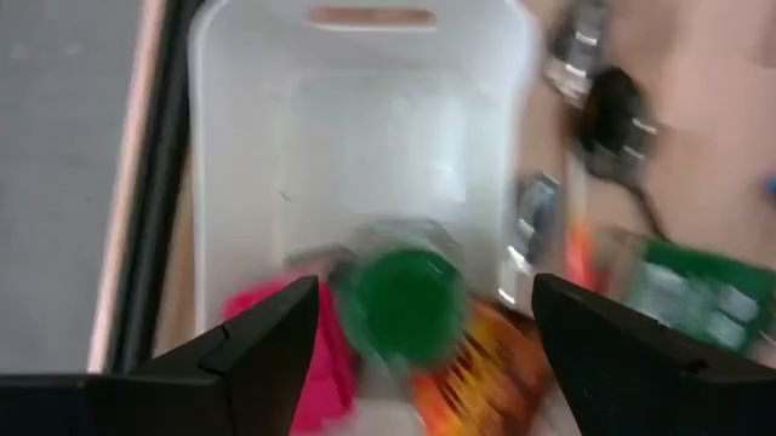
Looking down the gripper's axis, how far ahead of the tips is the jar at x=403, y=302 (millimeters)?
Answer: About 23 mm along the axis.
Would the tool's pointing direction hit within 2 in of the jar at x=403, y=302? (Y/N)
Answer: Y
